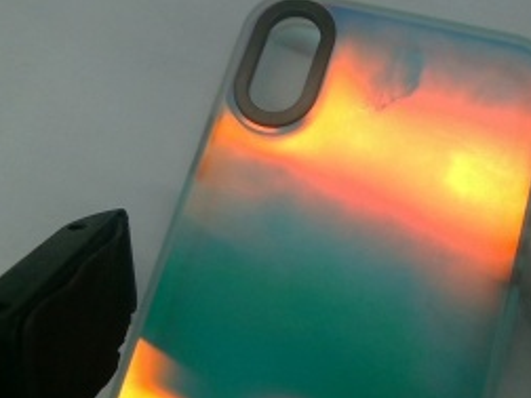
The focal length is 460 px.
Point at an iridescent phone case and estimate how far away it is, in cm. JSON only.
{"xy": [319, 331], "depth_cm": 9.0}
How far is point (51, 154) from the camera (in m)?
0.116
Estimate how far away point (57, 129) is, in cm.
11.8
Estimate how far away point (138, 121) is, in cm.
11.6
